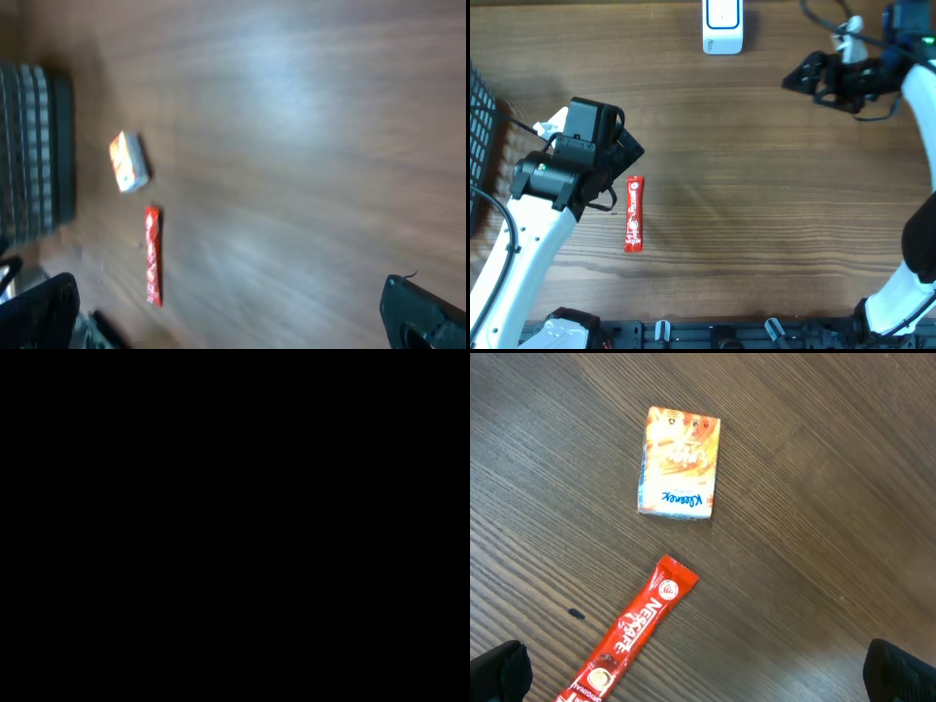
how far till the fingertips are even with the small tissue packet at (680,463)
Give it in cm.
approximately 16.8 cm
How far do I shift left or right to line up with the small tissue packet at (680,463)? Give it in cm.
left: 1.2 cm
